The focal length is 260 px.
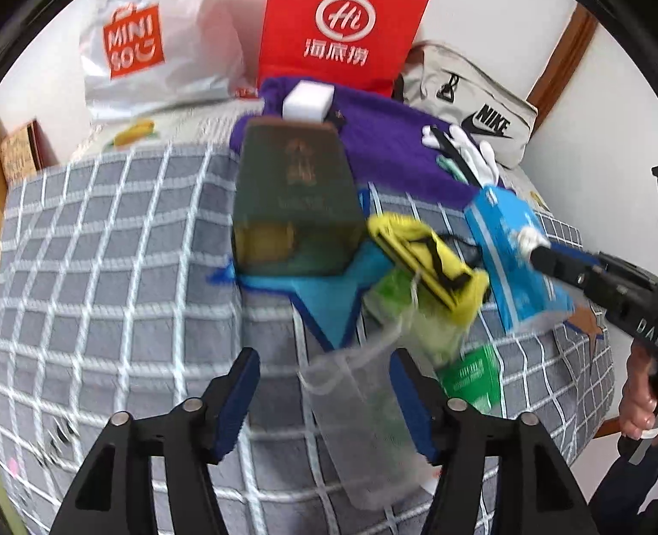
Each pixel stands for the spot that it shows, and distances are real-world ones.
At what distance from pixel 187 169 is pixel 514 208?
33.5 centimetres

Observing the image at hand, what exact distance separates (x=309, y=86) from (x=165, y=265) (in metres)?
0.297

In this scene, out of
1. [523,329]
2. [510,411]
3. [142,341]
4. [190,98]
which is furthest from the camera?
[190,98]

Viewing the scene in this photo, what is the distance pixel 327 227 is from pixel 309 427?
0.119 m

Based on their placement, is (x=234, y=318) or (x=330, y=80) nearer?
(x=234, y=318)

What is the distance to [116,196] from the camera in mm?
179

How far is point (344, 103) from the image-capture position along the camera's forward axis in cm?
35.7

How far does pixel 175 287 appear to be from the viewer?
157 mm

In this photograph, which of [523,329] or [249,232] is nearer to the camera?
[249,232]

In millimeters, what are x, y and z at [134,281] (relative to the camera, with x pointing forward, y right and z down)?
(154, -142, 8)

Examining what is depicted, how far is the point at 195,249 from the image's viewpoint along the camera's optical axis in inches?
6.85

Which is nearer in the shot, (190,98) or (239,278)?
(239,278)

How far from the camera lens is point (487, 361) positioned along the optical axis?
0.179 metres

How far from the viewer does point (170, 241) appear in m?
0.173

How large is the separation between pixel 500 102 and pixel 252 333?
22.57 inches

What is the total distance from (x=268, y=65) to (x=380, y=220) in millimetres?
331

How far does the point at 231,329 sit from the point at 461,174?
337 mm

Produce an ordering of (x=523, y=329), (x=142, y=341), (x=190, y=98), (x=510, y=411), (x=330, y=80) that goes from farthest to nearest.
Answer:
(x=330, y=80), (x=190, y=98), (x=523, y=329), (x=510, y=411), (x=142, y=341)

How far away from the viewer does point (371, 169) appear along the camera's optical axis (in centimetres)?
25.1

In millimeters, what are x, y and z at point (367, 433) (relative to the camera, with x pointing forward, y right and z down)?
(139, 24, 103)

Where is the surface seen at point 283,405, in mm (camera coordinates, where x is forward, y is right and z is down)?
(141, -27, 82)

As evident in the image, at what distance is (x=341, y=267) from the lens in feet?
0.619

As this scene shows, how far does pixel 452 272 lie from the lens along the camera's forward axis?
0.196 metres
